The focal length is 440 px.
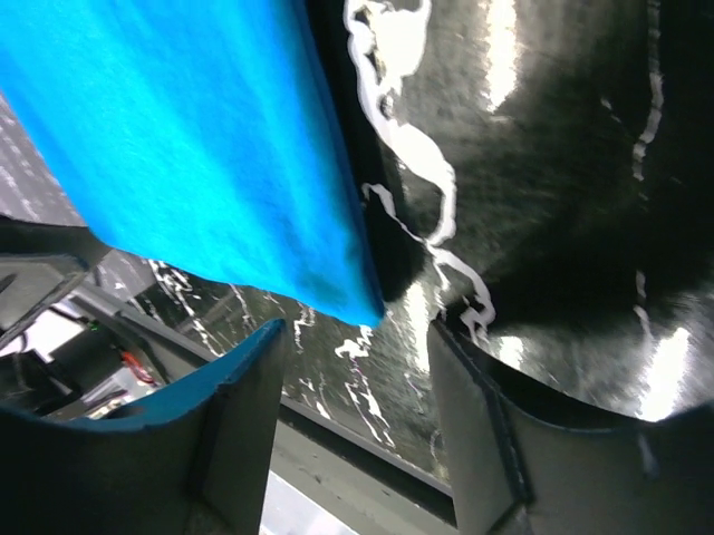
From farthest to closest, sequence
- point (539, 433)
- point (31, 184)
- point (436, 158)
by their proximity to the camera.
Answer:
point (31, 184) > point (436, 158) > point (539, 433)

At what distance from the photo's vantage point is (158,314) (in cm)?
36.3

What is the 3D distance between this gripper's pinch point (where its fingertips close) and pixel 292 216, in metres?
0.044

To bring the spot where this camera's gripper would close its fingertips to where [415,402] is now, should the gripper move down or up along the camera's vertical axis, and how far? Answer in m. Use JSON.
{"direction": "down", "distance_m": 0.037}

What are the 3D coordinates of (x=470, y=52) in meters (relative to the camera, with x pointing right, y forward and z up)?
(0.023, 0.091, 0.046)

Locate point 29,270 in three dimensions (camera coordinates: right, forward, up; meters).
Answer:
(-0.193, 0.250, 0.001)

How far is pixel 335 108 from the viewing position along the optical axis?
0.123m

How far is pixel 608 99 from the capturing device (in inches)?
3.18

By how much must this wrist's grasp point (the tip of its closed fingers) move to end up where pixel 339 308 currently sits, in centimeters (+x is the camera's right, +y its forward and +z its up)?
(-0.6, 0.2, 0.7)

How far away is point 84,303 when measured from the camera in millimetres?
519

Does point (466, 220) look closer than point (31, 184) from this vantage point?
Yes

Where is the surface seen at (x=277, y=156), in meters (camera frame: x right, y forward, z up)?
(-0.024, 0.123, 0.033)

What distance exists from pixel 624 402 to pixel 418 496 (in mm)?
166

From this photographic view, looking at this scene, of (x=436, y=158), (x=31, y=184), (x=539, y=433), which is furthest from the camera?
(x=31, y=184)

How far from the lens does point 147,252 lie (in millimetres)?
235

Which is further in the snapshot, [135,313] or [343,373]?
[135,313]

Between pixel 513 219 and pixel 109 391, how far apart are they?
2.753ft

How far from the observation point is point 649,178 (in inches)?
3.31

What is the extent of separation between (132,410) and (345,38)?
0.095m

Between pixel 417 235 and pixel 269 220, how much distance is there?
4.9cm

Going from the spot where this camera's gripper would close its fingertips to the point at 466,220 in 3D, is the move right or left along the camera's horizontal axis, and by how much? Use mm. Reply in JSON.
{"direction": "right", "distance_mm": 30}

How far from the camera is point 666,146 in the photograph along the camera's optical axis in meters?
0.079

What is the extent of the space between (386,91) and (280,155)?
3.4 centimetres

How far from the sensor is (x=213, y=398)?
0.082m

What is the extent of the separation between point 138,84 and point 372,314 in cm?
10.9

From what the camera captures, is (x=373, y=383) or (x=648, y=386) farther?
(x=373, y=383)

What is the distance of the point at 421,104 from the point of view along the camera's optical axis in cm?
10.5
